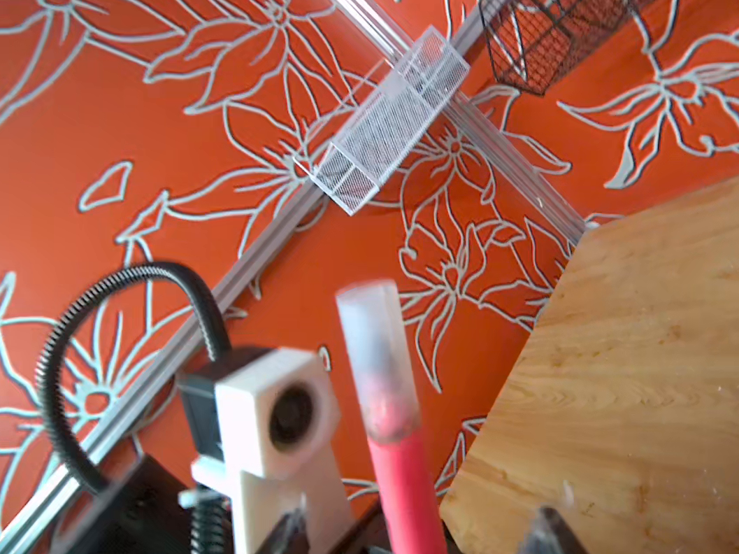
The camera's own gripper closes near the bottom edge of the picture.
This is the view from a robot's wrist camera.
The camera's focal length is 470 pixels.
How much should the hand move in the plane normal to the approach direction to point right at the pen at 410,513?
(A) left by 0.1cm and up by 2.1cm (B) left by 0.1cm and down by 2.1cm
(B) left by 0.1cm and down by 2.1cm
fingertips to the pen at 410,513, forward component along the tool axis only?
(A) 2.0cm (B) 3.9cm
(A) 2.0cm
